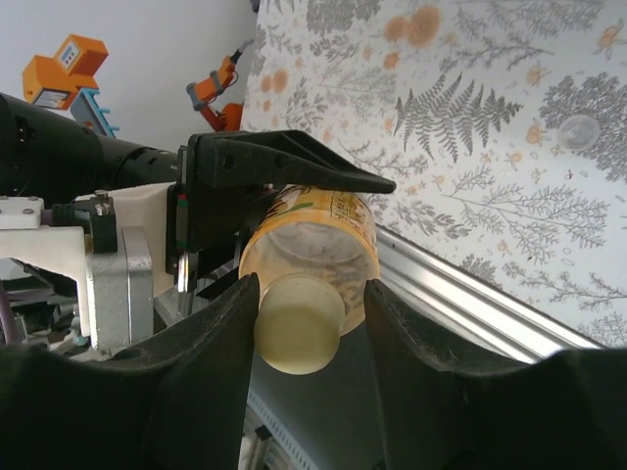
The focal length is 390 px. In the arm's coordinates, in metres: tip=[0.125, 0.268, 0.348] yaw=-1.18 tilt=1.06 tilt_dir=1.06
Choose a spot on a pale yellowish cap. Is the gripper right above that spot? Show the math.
Pale yellowish cap: at (297, 328)
Spot straight below the gripper: (334, 278)
Error right in the picture ≈ 0.016 m (measured parallel to the ground, though from here the point appears left of the landing spot)
Error up in the picture ≈ -0.009 m
Picture right, in the arm's axes = (cos(yaw), sin(yaw)) = (cos(-1.18), sin(-1.18)) = (0.381, -0.925)
Picture up, in the arm's axes = (-sin(yaw), cos(yaw)) = (0.925, 0.381)
Move = error right × picture right + error up × picture up = 0.016 × (0.381, -0.925) + (-0.009) × (0.925, 0.381) = (-0.002, -0.018) m
Target = tip + move = (0.125, 0.268) + (-0.002, -0.018) = (0.123, 0.250) m
Length of the move = √((-0.002)² + (-0.018)²) = 0.018 m
Lined up (within 0.02 m)? 0.018 < 0.02, so yes
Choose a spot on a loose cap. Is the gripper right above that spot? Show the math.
Loose cap: at (578, 132)
Spot straight below the gripper: (334, 278)
Error right in the picture ≈ 0.001 m
Error up in the picture ≈ 0.092 m
Picture right, in the arm's axes = (cos(yaw), sin(yaw)) = (cos(-1.18), sin(-1.18)) = (0.381, -0.925)
Picture up, in the arm's axes = (-sin(yaw), cos(yaw)) = (0.925, 0.381)
Move = error right × picture right + error up × picture up = 0.001 × (0.381, -0.925) + 0.092 × (0.925, 0.381) = (0.085, 0.034) m
Target = tip + move = (0.125, 0.268) + (0.085, 0.034) = (0.210, 0.302) m
Length of the move = √(0.085² + 0.034²) = 0.092 m
Lined up (within 0.02 m)? 0.092 ≥ 0.02, so no
